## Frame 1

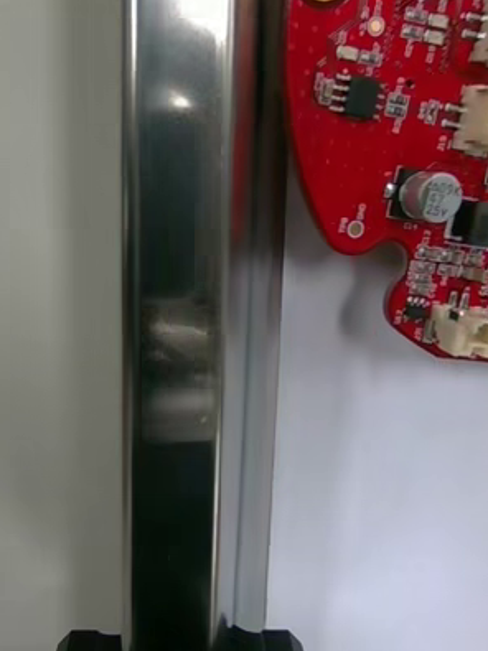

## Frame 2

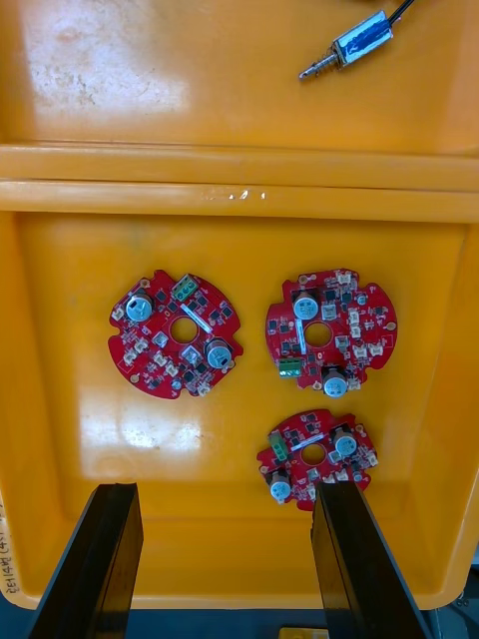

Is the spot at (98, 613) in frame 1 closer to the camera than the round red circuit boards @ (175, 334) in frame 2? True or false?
True.
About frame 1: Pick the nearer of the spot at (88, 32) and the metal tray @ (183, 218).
The metal tray @ (183, 218).
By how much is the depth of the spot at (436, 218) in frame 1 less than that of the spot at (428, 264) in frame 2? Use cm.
19 cm.
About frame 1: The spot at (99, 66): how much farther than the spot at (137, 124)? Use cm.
Around 3 cm.
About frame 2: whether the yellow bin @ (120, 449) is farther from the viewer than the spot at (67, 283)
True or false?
True.
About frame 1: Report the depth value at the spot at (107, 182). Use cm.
Around 10 cm.
